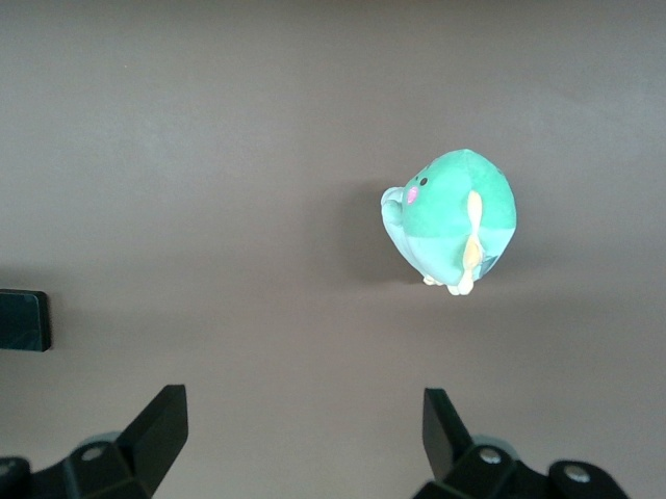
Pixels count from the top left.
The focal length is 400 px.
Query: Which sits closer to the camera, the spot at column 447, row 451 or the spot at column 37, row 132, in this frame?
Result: the spot at column 447, row 451
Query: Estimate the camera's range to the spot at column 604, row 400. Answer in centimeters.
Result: 55.0 cm
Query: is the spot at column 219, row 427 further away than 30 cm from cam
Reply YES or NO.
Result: YES
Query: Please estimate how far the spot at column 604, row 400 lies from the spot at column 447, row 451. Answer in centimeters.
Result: 56.9 cm
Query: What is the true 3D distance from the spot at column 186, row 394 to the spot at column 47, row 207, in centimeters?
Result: 31.8 cm
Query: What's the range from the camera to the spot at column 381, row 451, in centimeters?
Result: 57.5 cm
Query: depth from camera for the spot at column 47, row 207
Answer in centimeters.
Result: 53.5 cm
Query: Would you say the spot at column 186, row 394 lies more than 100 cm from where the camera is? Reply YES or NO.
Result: NO
